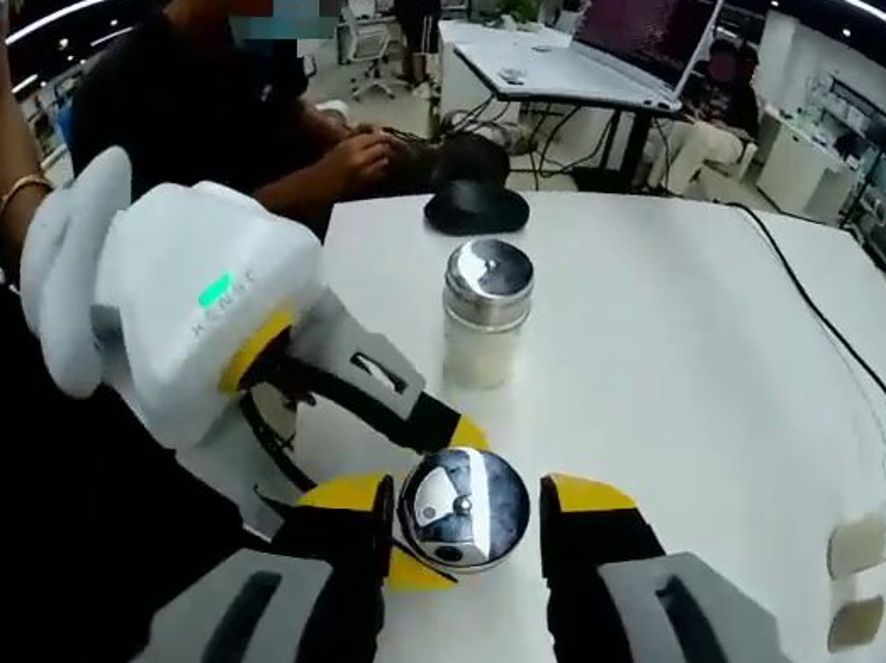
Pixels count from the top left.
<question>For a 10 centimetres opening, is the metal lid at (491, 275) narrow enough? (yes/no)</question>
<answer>Yes.</answer>
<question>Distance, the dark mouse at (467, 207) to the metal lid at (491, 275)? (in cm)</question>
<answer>18 centimetres.</answer>
